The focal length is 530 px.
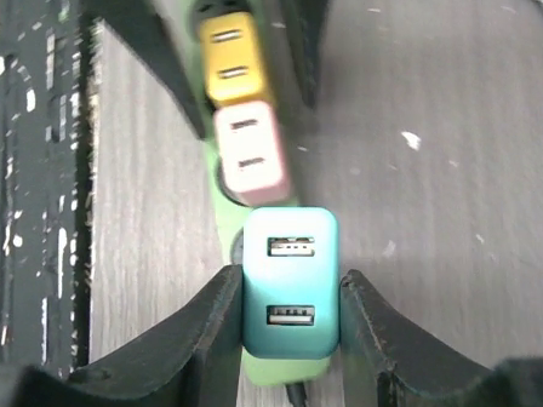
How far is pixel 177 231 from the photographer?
0.312m

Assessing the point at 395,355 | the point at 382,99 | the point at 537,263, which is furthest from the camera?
the point at 382,99

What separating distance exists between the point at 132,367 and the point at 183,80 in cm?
17.1

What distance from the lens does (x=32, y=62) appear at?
341 millimetres

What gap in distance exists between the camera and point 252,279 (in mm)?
133

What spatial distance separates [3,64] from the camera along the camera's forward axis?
0.344 metres

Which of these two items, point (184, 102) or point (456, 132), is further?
point (456, 132)

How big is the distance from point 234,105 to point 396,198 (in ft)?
0.369

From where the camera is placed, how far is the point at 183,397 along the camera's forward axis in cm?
7.2

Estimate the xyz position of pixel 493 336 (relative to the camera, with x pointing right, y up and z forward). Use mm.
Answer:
(121, -72, 277)

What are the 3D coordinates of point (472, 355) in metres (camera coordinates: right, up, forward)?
(0.110, -0.083, 0.277)

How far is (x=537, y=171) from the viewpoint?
286mm

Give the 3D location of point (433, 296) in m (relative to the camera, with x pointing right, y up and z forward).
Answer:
(0.090, -0.051, 0.285)

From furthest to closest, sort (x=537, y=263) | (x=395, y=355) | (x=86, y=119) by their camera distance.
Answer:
(x=86, y=119)
(x=537, y=263)
(x=395, y=355)

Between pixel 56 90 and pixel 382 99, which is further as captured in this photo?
pixel 56 90

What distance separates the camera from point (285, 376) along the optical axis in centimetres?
26.3

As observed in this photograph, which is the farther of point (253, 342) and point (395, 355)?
point (253, 342)

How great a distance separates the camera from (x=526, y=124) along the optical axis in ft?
0.952

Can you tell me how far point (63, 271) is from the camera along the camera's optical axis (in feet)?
1.044

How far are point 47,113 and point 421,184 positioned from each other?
23.2cm

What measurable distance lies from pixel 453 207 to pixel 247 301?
19.2cm

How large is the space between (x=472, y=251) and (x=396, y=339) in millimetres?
215

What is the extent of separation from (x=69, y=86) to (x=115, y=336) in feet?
0.515
